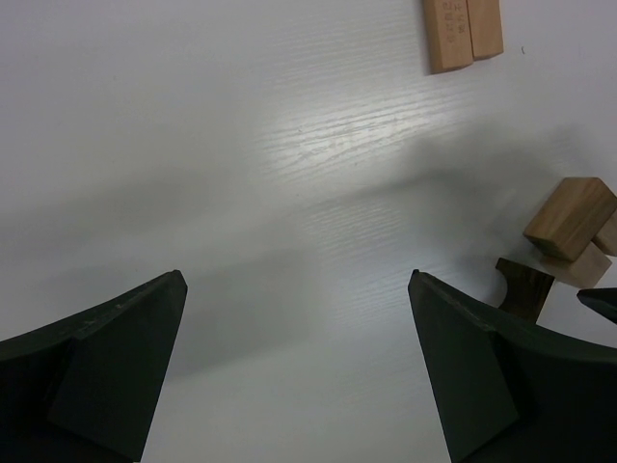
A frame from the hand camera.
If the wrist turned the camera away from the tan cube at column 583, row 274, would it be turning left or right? left
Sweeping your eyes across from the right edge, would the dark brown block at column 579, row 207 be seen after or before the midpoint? before
